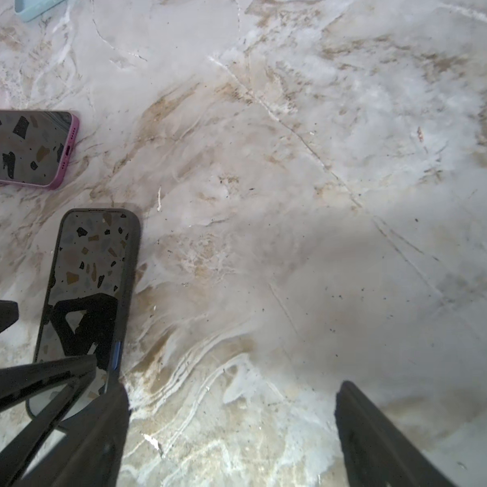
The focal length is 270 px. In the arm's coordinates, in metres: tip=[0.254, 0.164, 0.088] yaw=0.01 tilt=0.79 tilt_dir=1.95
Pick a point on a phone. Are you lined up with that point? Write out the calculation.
Phone: at (89, 286)
Where the gripper would land if it went straight down: (273, 365)
Offset right in the picture ≈ -0.135 m
Offset up in the picture ≈ 0.047 m
Picture right, in the arm's axes = (cos(yaw), sin(yaw)) = (cos(0.01), sin(0.01)) = (1.000, 0.010)
Picture up, in the arm's axes = (-sin(yaw), cos(yaw)) = (-0.010, 1.000)
Move = offset right · picture right + offset up · picture up = -0.135 · (1.000, 0.010) + 0.047 · (-0.010, 1.000) = (-0.135, 0.046) m
New position = tip + move = (0.254, 0.164) + (-0.135, 0.046) = (0.119, 0.210) m
Length of the move = √((-0.135)² + 0.046²) = 0.143 m
Lined up (within 0.02 m)? 0.143 ≥ 0.02, so no
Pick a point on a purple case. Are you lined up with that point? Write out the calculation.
Purple case: at (18, 147)
Where the gripper would land if it went straight down: (273, 365)
Offset right in the picture ≈ -0.241 m
Offset up in the picture ≈ 0.177 m
Picture right, in the arm's axes = (cos(yaw), sin(yaw)) = (cos(0.01), sin(0.01)) = (1.000, 0.010)
Picture up, in the arm's axes = (-sin(yaw), cos(yaw)) = (-0.010, 1.000)
Move = offset right · picture right + offset up · picture up = -0.241 · (1.000, 0.010) + 0.177 · (-0.010, 1.000) = (-0.243, 0.175) m
New position = tip + move = (0.254, 0.164) + (-0.243, 0.175) = (0.011, 0.339) m
Length of the move = √((-0.243)² + 0.175²) = 0.299 m
Lined up (within 0.02 m)? 0.299 ≥ 0.02, so no
